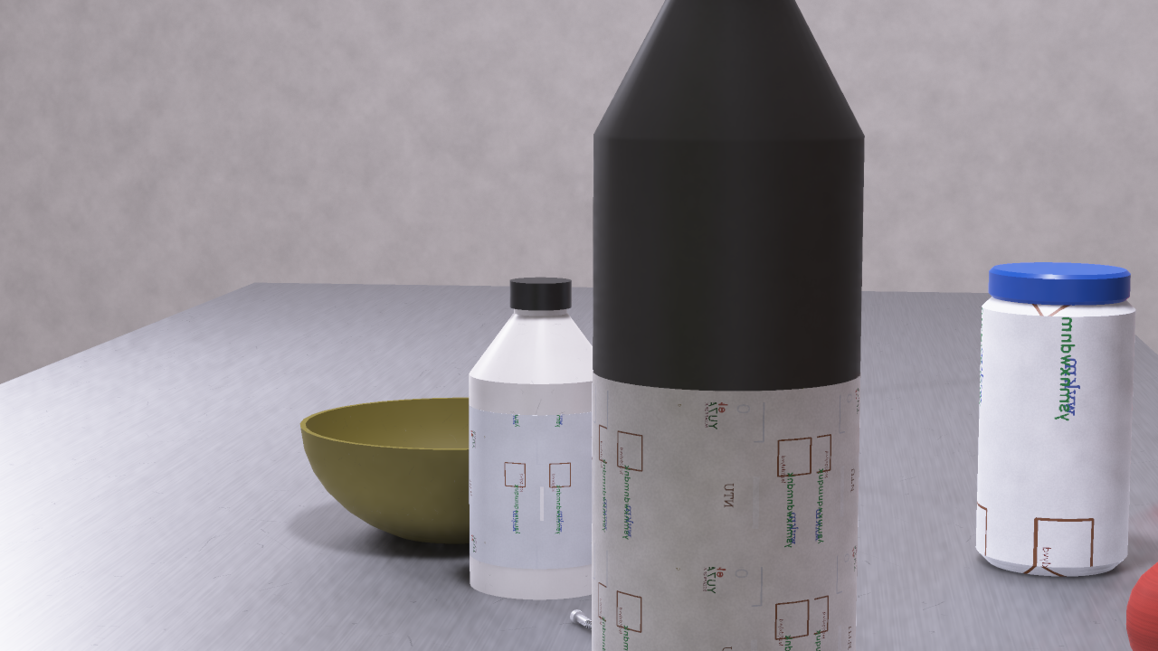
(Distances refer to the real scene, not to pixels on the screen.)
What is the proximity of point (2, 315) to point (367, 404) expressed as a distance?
291.9 centimetres

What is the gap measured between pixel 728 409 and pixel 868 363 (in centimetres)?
118.9

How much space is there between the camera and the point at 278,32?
12.379 ft

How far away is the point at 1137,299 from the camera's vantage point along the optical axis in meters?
3.33

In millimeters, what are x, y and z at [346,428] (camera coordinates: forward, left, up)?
(1252, 131, -58)

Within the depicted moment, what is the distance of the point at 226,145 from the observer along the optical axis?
12.573 ft

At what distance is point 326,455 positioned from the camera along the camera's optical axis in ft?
3.79

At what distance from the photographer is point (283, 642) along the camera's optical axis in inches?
38.48

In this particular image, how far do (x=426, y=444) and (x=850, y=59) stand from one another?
227.1cm

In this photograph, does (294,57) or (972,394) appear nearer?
(972,394)

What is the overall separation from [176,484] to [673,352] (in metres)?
0.71

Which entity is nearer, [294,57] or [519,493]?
[519,493]

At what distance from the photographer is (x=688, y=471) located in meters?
0.69

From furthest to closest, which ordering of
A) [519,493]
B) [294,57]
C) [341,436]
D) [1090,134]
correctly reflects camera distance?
[294,57] → [1090,134] → [341,436] → [519,493]

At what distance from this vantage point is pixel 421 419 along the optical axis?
50.43 inches

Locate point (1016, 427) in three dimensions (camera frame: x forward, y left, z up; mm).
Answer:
(1099, -217, -51)

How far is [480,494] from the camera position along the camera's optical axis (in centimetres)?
106.3

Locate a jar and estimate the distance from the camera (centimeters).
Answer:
[1056, 419], 108.9 centimeters
